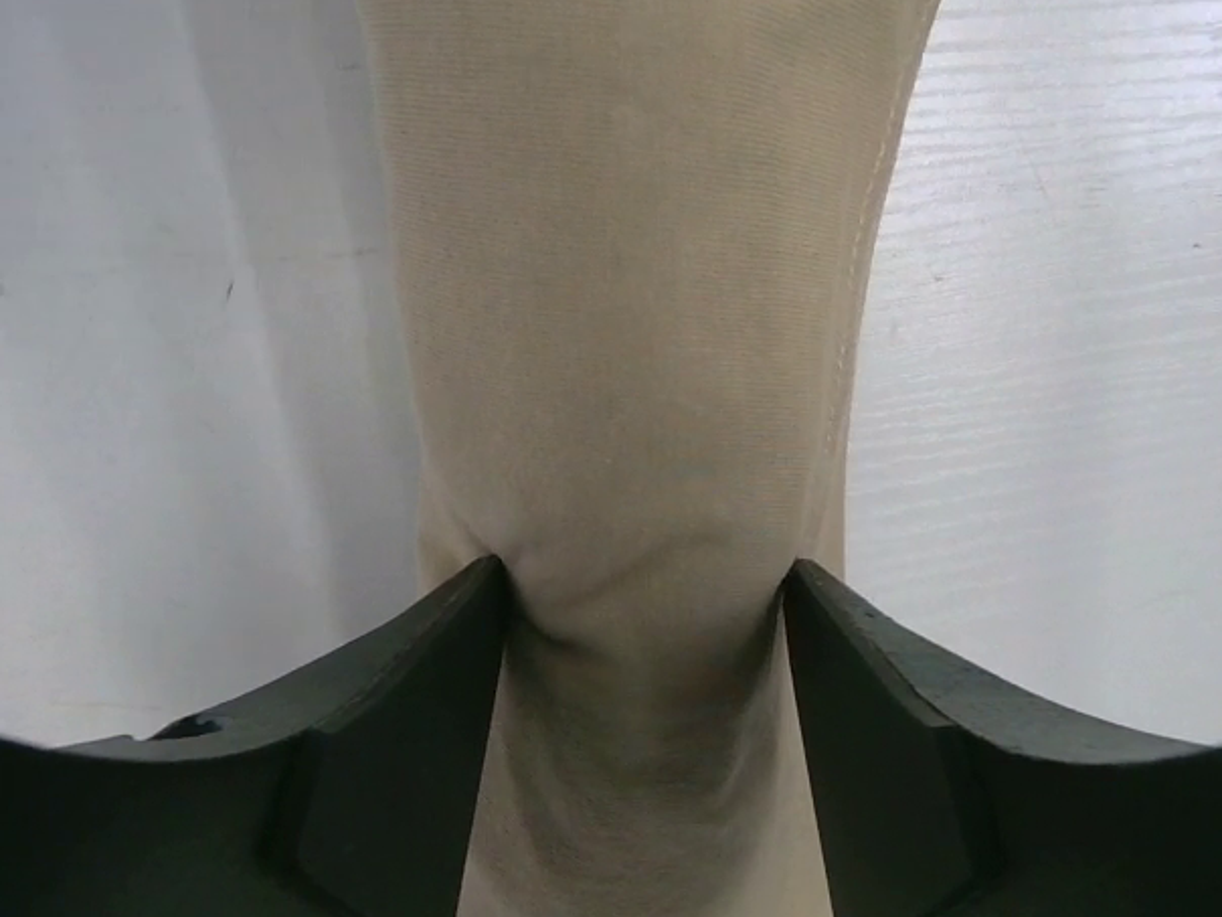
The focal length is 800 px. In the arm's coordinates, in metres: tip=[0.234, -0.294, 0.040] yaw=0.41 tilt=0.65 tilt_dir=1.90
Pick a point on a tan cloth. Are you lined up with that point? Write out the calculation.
Tan cloth: pixel (640, 179)
Where the gripper would land, going straight down: (628, 579)
Error right in the image ≈ 0.002 m
Error up in the image ≈ 0.069 m
Image right, in the arm's axes = (cos(yaw), sin(yaw)) = (cos(0.41), sin(0.41)) = (0.917, 0.399)
Image up, in the arm's axes = (-sin(yaw), cos(yaw)) = (-0.399, 0.917)
Move = error right × image right + error up × image up = 0.002 × (0.917, 0.399) + 0.069 × (-0.399, 0.917) = (-0.026, 0.064) m
Target = tip + move = (0.234, -0.294) + (-0.026, 0.064) = (0.208, -0.230) m
Length of the move = √((-0.026)² + 0.064²) = 0.069 m
Lined up (within 0.02 m)? 0.069 ≥ 0.02, so no
